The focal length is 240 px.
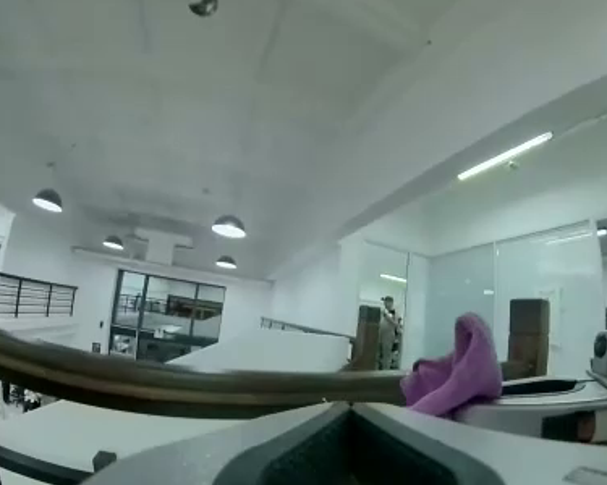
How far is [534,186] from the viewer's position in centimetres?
219.5

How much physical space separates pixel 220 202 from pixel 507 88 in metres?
5.403

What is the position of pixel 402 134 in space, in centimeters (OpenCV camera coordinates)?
(78.7, -92.2, 189.3)

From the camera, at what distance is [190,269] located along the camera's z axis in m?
6.946

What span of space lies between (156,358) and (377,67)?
854.7 centimetres

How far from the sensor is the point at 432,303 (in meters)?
3.451

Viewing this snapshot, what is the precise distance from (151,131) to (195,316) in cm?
539.3

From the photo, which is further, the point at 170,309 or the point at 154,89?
the point at 170,309

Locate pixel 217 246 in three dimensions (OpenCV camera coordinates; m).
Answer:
(-2.447, 0.079, 6.979)

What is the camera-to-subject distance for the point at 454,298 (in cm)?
308.6

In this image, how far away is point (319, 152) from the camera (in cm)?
380.4

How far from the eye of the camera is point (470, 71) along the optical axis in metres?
1.238

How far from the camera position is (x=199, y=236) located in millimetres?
6761

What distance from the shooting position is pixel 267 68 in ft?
8.564

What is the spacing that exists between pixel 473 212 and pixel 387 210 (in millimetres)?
1938

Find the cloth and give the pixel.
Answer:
[457,369]

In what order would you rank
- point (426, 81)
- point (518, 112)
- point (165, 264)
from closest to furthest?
point (518, 112) → point (426, 81) → point (165, 264)

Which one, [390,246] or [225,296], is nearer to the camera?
[390,246]

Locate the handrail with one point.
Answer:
(115, 382)
